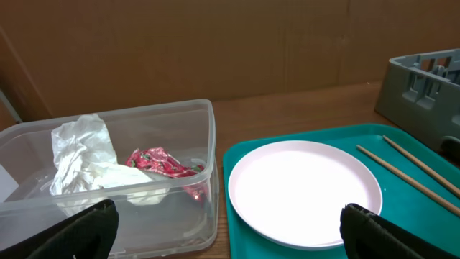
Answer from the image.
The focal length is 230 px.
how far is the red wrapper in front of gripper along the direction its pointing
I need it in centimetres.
~22.0 centimetres
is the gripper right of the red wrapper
Yep
